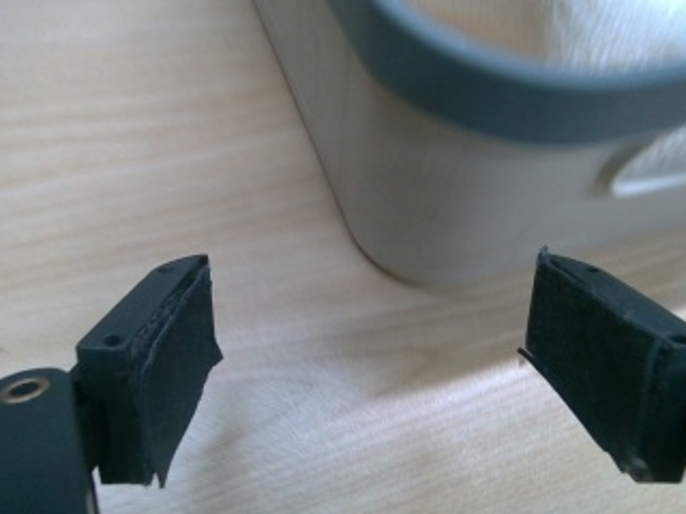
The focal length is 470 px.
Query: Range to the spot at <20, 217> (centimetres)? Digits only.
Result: 15.9
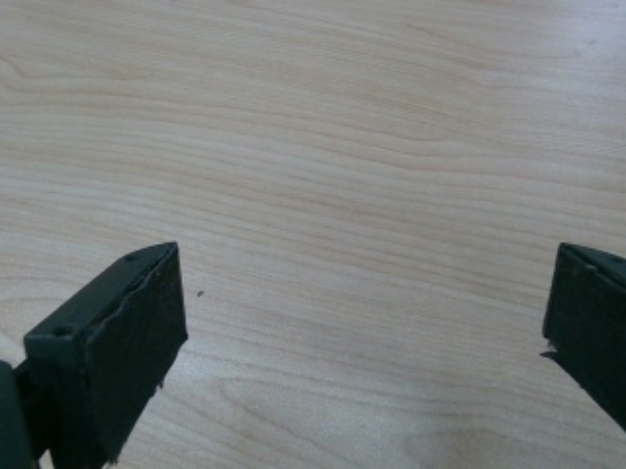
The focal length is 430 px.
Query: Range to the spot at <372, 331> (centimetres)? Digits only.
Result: 14.0
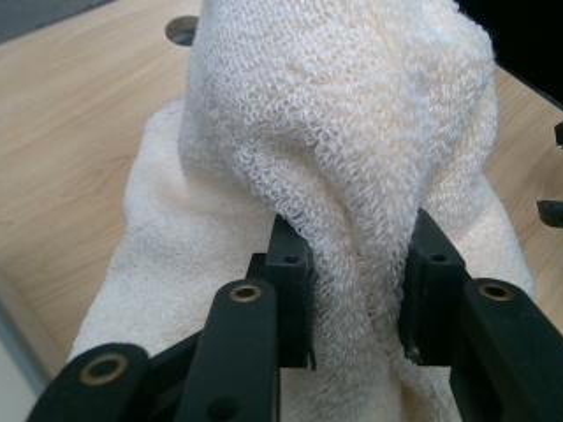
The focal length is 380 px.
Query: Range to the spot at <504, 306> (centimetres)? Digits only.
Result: 6.3
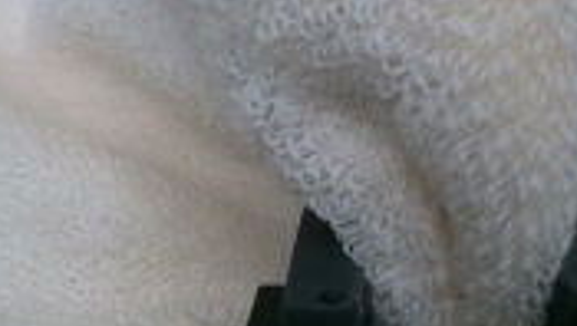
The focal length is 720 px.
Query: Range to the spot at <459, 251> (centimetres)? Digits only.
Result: 8.1
